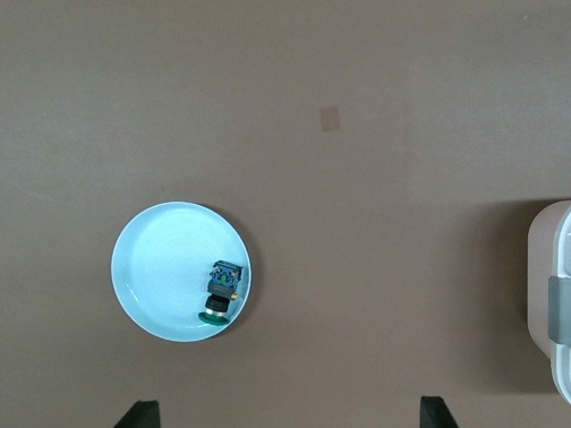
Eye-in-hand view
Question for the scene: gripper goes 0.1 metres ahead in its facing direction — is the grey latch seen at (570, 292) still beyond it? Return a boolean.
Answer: true
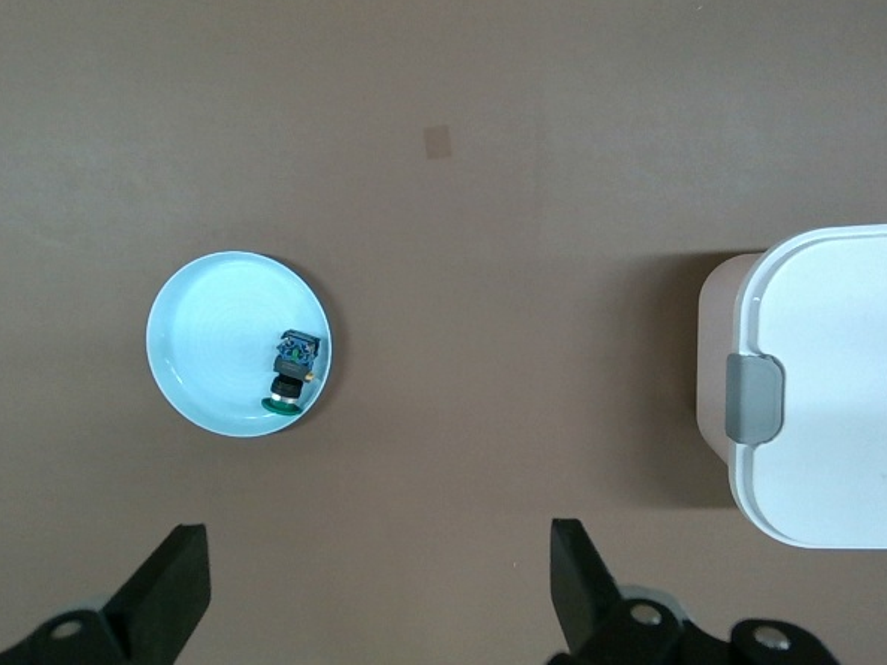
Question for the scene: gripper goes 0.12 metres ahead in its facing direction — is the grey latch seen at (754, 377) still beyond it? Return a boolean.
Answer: true
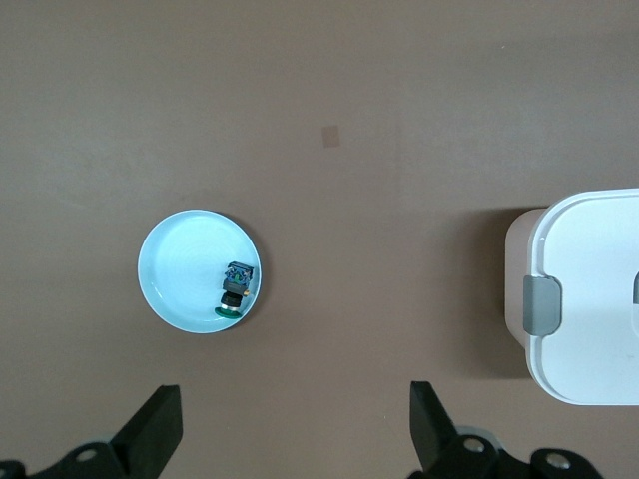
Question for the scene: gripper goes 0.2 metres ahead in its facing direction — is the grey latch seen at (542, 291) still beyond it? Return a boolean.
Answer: true
